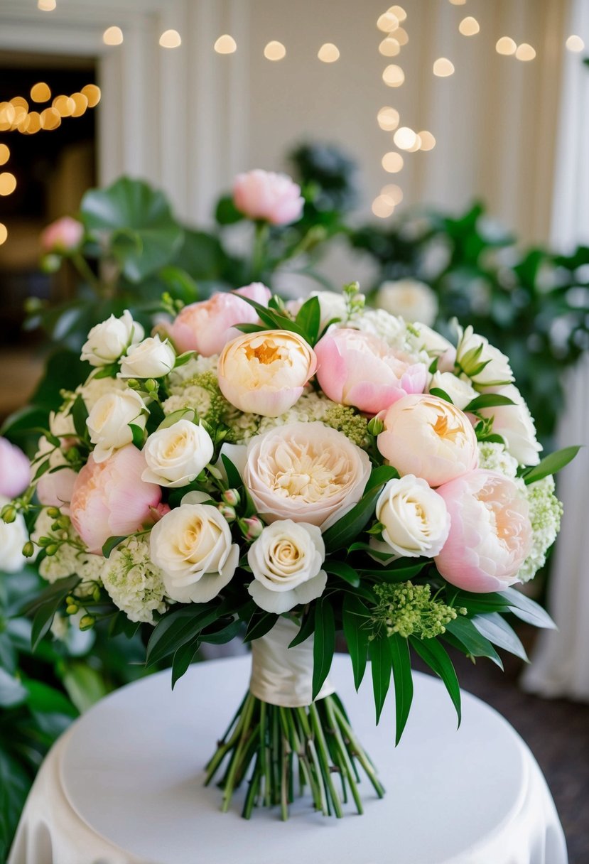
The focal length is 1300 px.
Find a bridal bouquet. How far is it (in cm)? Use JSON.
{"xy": [292, 512], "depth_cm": 82.4}
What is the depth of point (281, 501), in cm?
82.0
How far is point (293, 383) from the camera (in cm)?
84.8
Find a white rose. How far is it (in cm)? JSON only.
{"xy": [193, 552], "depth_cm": 80.9}
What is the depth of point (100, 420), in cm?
86.3
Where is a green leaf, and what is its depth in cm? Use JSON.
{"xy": [401, 682], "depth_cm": 85.5}
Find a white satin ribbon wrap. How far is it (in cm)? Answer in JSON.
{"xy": [284, 668], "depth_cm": 93.7}
